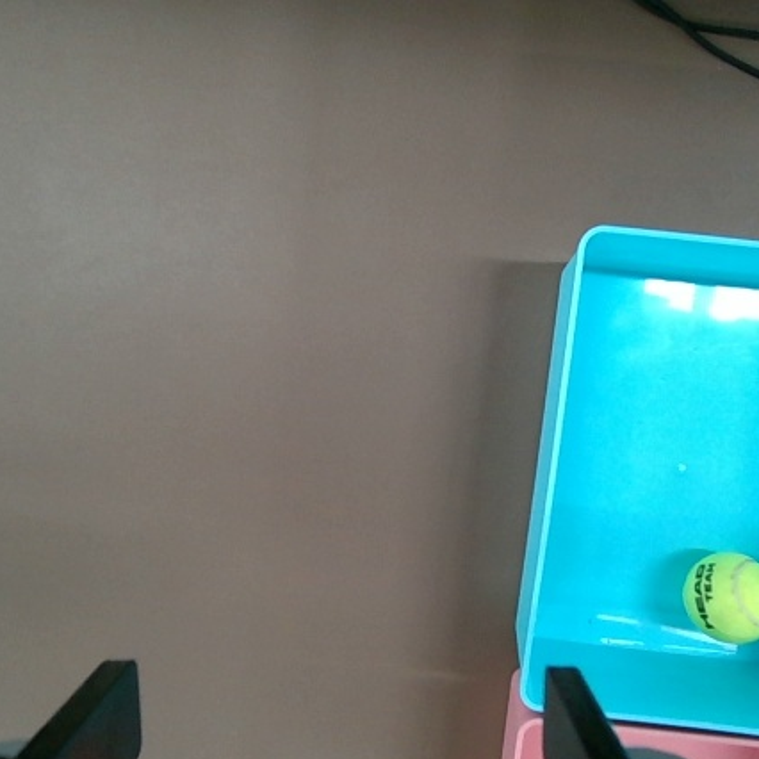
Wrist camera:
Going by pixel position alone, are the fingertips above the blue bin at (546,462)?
No
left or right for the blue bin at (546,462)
Right
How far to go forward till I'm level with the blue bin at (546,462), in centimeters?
29.1 centimeters
